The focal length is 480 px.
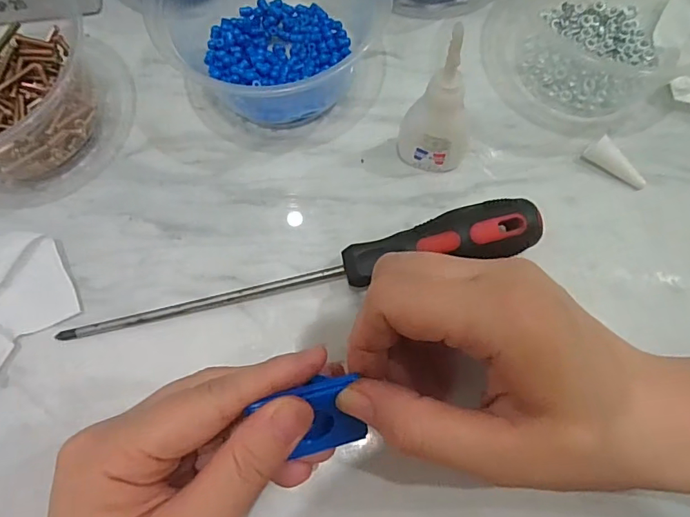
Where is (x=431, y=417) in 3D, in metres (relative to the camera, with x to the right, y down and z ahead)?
(0.029, 0.054, 0.161)

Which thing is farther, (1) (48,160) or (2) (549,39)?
(2) (549,39)

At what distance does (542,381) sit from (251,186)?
7.04 inches

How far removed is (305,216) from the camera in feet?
0.843

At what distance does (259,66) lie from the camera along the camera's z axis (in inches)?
10.65

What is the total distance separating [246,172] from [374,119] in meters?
0.079

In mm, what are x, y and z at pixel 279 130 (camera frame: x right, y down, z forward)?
(-38, -73, 274)

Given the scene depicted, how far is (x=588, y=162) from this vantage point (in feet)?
0.848

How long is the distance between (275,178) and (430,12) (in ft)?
0.472

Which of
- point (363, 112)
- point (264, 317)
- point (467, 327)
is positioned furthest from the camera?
point (363, 112)

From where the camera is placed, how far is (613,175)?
0.836 ft

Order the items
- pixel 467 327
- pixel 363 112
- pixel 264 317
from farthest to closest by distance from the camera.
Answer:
pixel 363 112
pixel 264 317
pixel 467 327

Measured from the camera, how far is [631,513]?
212 millimetres

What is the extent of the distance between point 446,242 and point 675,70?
17.1cm

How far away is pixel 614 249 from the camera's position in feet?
0.809

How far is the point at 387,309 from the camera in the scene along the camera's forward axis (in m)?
0.168

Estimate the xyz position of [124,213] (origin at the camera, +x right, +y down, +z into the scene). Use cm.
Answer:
(-12.0, -2.5, 26.0)

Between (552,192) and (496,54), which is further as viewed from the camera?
(496,54)

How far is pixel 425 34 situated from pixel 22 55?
23.2cm

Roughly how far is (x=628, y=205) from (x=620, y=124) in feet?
0.161

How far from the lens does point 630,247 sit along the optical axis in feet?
0.810

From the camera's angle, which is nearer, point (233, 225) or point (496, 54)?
point (233, 225)

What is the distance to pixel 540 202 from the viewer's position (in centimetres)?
25.4
